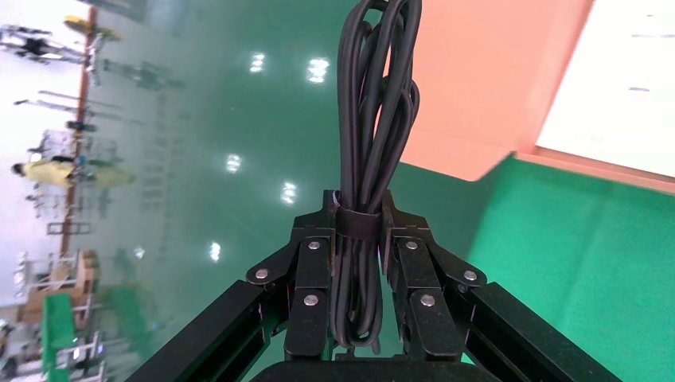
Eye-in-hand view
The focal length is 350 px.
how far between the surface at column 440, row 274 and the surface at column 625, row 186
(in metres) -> About 0.320m
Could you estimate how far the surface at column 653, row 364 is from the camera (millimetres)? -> About 308mm
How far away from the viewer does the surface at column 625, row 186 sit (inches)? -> About 12.8in
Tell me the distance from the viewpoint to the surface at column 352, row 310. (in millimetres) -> About 159mm
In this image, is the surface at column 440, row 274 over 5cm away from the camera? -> Yes
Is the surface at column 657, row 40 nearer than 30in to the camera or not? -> Yes
